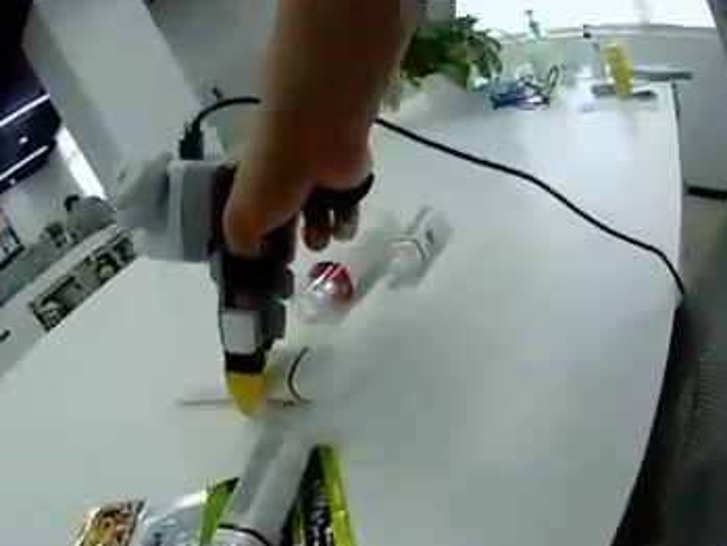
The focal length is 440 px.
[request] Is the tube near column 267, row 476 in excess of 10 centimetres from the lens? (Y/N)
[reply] Y
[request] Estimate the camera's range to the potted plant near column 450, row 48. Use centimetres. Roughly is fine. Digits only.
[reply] 104
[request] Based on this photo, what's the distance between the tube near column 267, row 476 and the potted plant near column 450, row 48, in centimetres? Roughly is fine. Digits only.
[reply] 113
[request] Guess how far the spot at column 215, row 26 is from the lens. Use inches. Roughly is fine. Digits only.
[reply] 122
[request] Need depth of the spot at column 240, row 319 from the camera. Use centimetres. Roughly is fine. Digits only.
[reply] 26
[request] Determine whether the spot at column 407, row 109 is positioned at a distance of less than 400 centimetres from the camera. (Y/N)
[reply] Y
